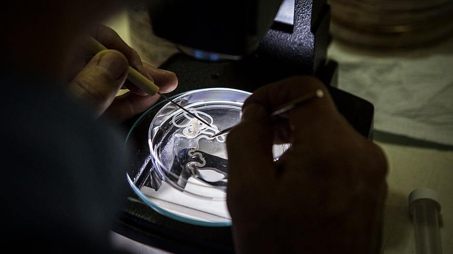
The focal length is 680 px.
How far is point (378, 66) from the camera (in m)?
0.594
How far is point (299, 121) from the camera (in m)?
0.359
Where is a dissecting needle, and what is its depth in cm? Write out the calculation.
Position in the image: (139, 78)
Opposite edges: (87, 41), (211, 127)
Span in the image = √((211 - 87)² + (127 - 41)²) = 151 px
True span ≈ 9.3 cm
Distance = focal length × true span / span in the image = 680 × 9.3 / 151 = 41.9 cm
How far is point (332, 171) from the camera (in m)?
0.336
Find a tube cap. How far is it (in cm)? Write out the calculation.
Position in the image: (424, 196)
Opposite edges: (409, 193), (438, 199)
Span in the image = √((438 - 409)² + (199 - 193)²) = 30 px
True span ≈ 1.9 cm
Distance = focal length × true span / span in the image = 680 × 1.9 / 30 = 43.1 cm
